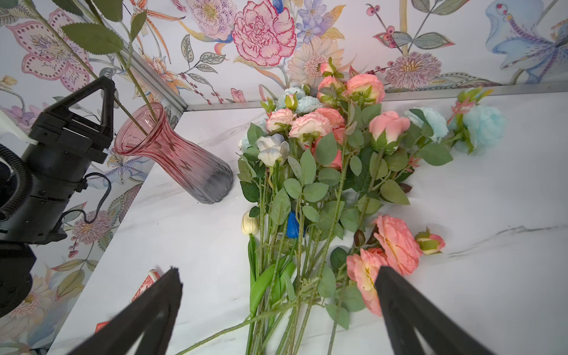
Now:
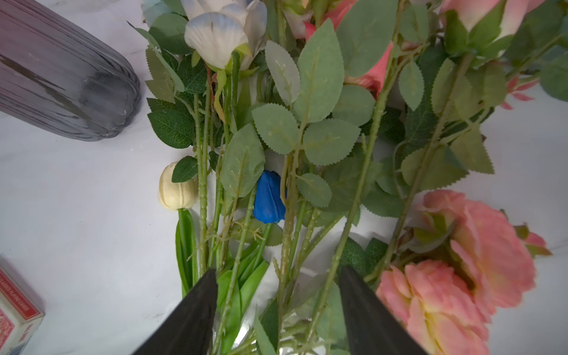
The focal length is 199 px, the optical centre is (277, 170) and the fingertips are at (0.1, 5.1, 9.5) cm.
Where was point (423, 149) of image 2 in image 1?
[366, 193]
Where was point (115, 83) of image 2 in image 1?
[223, 175]
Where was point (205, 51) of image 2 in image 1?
[265, 160]
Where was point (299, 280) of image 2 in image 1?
[313, 273]
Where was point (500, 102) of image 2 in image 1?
[403, 168]
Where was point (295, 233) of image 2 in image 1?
[308, 243]
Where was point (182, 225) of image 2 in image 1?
[251, 243]
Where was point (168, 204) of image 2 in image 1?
[245, 230]
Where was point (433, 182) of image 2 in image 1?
[372, 209]
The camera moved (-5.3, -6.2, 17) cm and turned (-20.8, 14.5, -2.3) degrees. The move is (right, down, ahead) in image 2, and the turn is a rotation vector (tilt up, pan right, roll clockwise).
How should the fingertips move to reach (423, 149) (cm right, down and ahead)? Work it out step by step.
Same point in image 1: (366, 193)
Lens distortion: small
With the camera's turn undone = (366, 193) rotated by (20.8, -14.5, 2.3) degrees = (312, 123)
Shift in x = 312 - 423 = -111 px
Pixels from centre = 312 - 277 = 35 px
Depth = (focal length · move right - pixels from centre · move ahead) / shift = (199 · (-5.3) - 35 · 17) / (-111) = (-1054.7 - 595) / (-111) = -1649.7 / (-111) = 14.9 cm
Right of the camera ≈ 11.0 cm
Down from the camera ≈ -1.4 cm
Offset = (right, down, depth) - fingertips = (11.0, -1.4, 14.9) - (0.1, 5.1, 9.5) = (10.9, -6.5, 5.4) cm
If I closed now, would that point be between the fingertips? no
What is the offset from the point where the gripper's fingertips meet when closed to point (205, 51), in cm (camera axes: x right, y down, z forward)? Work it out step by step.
Same point in image 1: (265, 160)
Lens distortion: small, but non-square pixels can throw off triangulation
Estimated depth ≈ 14.6 cm
Right of the camera ≈ -5.3 cm
Down from the camera ≈ -8.1 cm
Offset = (right, down, depth) - fingertips = (-5.3, -8.1, 14.6) - (0.1, 5.1, 9.5) = (-5.4, -13.2, 5.1) cm
If I closed now, would that point be between the fingertips? no
